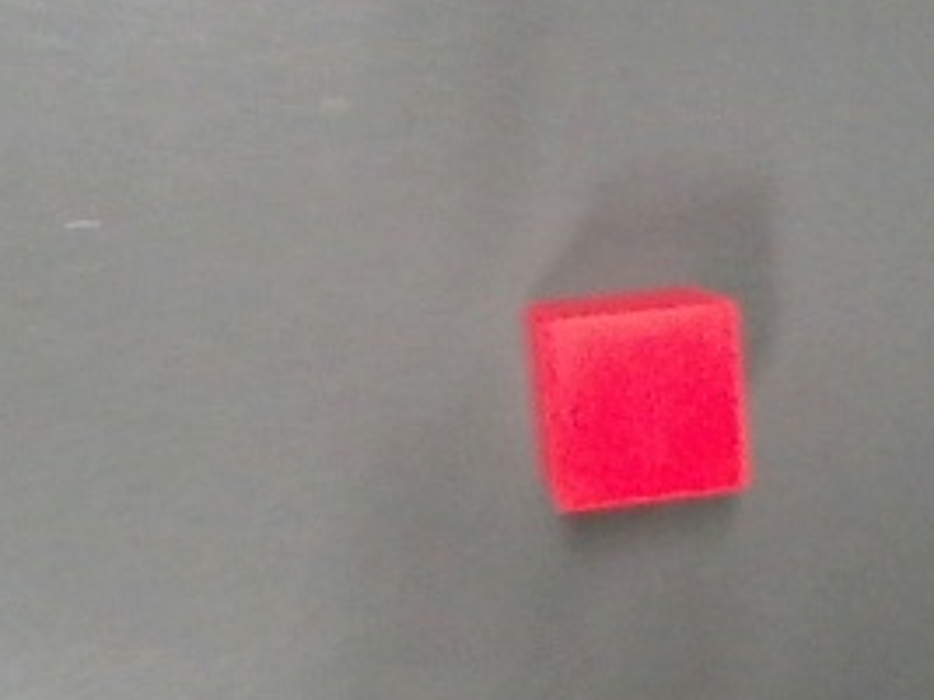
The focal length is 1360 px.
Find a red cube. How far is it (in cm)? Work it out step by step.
Position in the image: (638, 400)
Endpoints: (631, 293), (652, 506)
Size in the image = √((652 − 631)² + (506 − 293)²) = 214 px
Real size ≈ 3.8 cm
Depth = focal length × real size ÷ size in the image = 1360 × 3.8 ÷ 214 = 24.1 cm
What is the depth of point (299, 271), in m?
0.26
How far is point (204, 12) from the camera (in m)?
0.26
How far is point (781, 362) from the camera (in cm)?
27.7
